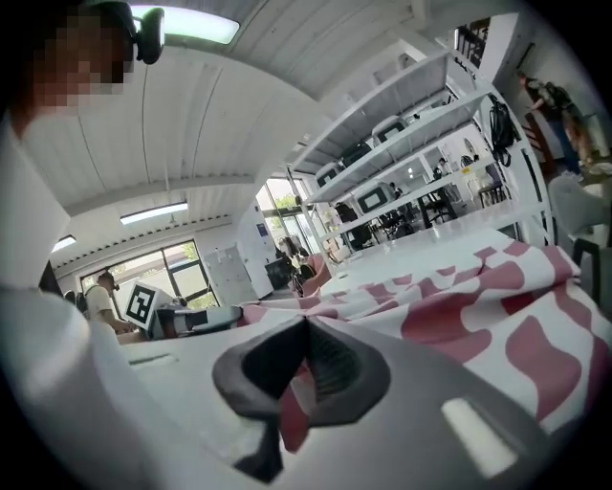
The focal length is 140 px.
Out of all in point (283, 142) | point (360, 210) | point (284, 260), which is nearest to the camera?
point (360, 210)

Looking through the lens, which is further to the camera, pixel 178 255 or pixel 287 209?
pixel 287 209

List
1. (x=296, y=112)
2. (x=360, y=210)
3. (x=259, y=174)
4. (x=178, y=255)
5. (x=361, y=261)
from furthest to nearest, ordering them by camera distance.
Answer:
1. (x=178, y=255)
2. (x=259, y=174)
3. (x=296, y=112)
4. (x=361, y=261)
5. (x=360, y=210)

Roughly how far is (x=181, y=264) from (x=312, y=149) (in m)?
4.27

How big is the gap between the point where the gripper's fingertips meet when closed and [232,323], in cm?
13.5

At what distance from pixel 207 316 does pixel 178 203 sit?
285.6 cm

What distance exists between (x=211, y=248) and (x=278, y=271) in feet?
6.98

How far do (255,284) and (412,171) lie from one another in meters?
8.21

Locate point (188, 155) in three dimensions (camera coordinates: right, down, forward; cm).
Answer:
(-175.8, -134.7, 161.4)

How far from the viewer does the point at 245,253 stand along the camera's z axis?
14.133 feet

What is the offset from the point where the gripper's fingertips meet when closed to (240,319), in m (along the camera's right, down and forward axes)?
(-0.092, 0.059, 0.088)

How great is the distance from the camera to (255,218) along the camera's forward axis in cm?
496.1

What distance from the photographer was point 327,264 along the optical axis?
5.092 feet

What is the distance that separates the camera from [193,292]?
10.795 ft

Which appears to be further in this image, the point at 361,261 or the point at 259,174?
the point at 259,174

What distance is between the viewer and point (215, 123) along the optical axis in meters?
1.40

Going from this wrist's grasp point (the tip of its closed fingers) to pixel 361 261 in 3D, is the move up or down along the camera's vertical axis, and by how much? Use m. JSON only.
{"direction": "down", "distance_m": 0.121}

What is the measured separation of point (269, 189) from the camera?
607.2 centimetres

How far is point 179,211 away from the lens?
268.7 centimetres

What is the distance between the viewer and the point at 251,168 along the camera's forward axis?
8.910ft

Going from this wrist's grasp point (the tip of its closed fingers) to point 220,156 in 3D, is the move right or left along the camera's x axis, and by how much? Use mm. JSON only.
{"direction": "left", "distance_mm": 1421}

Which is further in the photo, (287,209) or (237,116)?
(287,209)

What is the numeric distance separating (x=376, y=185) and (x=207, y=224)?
4.35m

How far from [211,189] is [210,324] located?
135.44 inches

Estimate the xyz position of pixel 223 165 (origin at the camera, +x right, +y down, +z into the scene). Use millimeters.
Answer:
(-1490, -1445, 2214)

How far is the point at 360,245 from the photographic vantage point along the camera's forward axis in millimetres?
2562

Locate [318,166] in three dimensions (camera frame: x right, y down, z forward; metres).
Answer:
(0.171, -1.023, 1.733)
